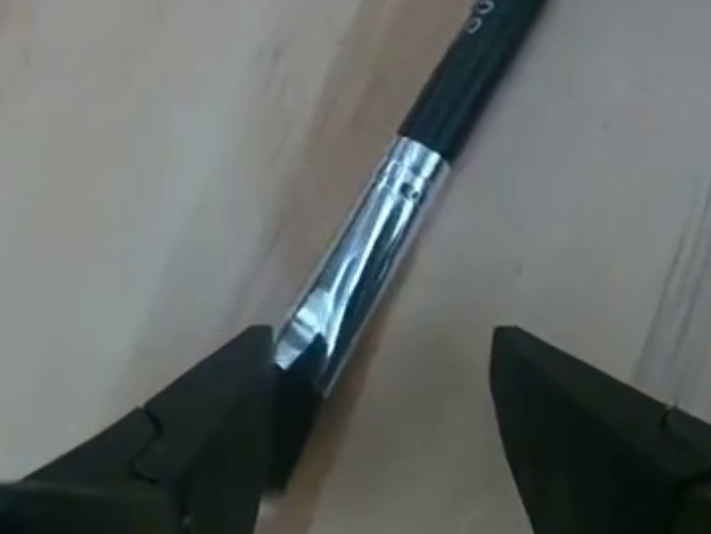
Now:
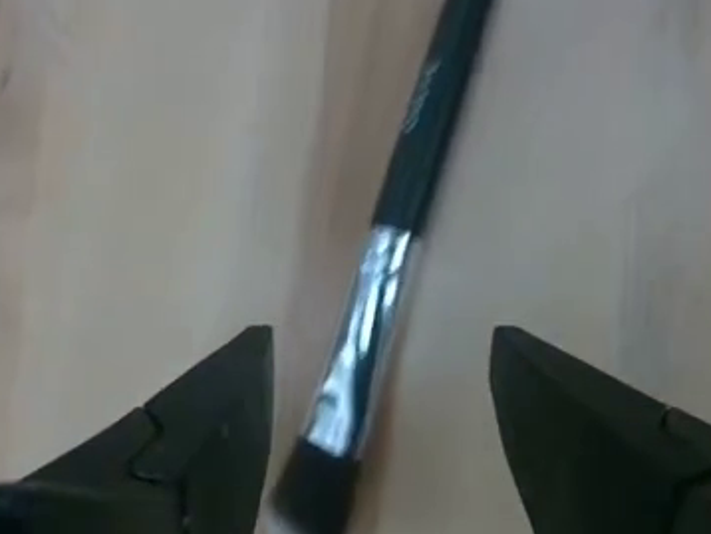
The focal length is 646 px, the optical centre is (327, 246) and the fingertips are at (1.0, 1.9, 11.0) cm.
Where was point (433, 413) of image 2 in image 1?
[421, 362]
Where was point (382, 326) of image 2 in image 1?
[386, 249]
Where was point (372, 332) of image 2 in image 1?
[373, 252]
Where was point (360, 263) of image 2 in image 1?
[376, 178]
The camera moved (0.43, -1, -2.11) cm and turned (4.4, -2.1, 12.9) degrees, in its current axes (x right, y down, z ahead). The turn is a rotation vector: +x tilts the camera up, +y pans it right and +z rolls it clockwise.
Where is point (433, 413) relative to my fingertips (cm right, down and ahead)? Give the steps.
Same point in image 1: (421, 362)
Lens distortion: small
With the camera's turn undone = (421, 362) rotated by (-4.4, 2.1, -12.9) degrees = (477, 387)
Shift in x = 477 - 433 = 44 px
Pixels from centre = 477 - 327 = 150 px
Depth = (focal length * move right - pixels from centre * move ahead) / shift = (646 * 0.43 - 150 * (-2.11)) / 44 = (277.78 - (-316.5)) / 44 = 594.28 / 44 = 13.5 cm
Right of the camera = (x - centre x) * depth / focal length = (433 - 327) * 13.5 / 646 = 2.2 cm
Down from the camera = (y - centre y) * depth / focal length = (413 - 246) * 13.5 / 646 = 3.5 cm
From the fingertips = (right, down, depth) - fingertips = (2.2, 3.5, 13.5) - (1.0, 1.9, 11.0) = (1.2, 1.6, 2.5) cm
If I closed now, would that point be between the fingertips? no
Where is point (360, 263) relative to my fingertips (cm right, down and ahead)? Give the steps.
Same point in image 1: (376, 178)
Lens distortion: small
With the camera's turn undone = (376, 178) rotated by (-4.4, 2.1, -12.9) degrees = (389, 215)
Shift in y = 215 - 263 = -48 px
Pixels from centre = 215 - 246 = -31 px
Depth = (focal length * move down - pixels from centre * move ahead) / shift = (646 * (-1) - (-31) * (-2.11)) / (-48) = (-646 - 65.41) / (-48) = -711.41 / (-48) = 14.8 cm
Right of the camera = (x - centre x) * depth / focal length = (360 - 327) * 14.8 / 646 = 0.8 cm
Down from the camera = (y - centre y) * depth / focal length = (263 - 246) * 14.8 / 646 = 0.4 cm
From the fingertips = (right, down, depth) - fingertips = (0.8, 0.4, 14.8) - (1.0, 1.9, 11.0) = (-0.2, -1.5, 3.8) cm
If I closed now, would that point be between the fingertips? no
